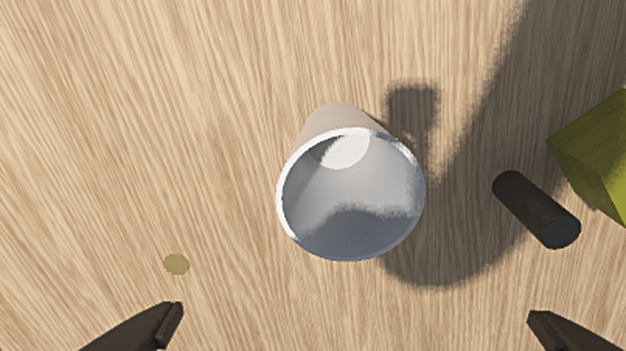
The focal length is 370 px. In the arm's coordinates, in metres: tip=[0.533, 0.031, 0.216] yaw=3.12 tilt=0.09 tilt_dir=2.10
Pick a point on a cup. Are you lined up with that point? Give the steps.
Cup: at (348, 187)
Where the gripper would land: (328, 129)
Error right in the image ≈ 0.015 m
Error up in the image ≈ -0.035 m
Image right, in the arm's axes = (cos(yaw), sin(yaw)) = (cos(3.12), sin(3.12)) = (-1.000, 0.022)
Image up, in the arm's axes = (-sin(yaw), cos(yaw)) = (-0.022, -1.000)
Move = error right · image right + error up · image up = 0.015 · (-1.000, 0.022) + (-0.035) · (-0.022, -1.000) = (-0.014, 0.035) m
Target = tip + move = (0.533, 0.031) + (-0.014, 0.035) = (0.519, 0.066) m
Distance to move = √((-0.014)² + 0.035²) = 0.038 m
Lined up (within 0.02 m)? 0.038 ≥ 0.02, so no
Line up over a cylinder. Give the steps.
Cylinder: at (536, 210)
Where the gripper would land: (328, 129)
Error right in the image ≈ 0.143 m
Error up in the image ≈ -0.038 m
Image right, in the arm's axes = (cos(yaw), sin(yaw)) = (cos(3.12), sin(3.12)) = (-1.000, 0.022)
Image up, in the arm's axes = (-sin(yaw), cos(yaw)) = (-0.022, -1.000)
Move = error right · image right + error up · image up = 0.143 · (-1.000, 0.022) + (-0.038) · (-0.022, -1.000) = (-0.142, 0.041) m
Target = tip + move = (0.533, 0.031) + (-0.142, 0.041) = (0.391, 0.072) m
Distance to move = √((-0.142)² + 0.041²) = 0.148 m
Lined up before the move (within 0.02 m)? 0.148 ≥ 0.02, so no
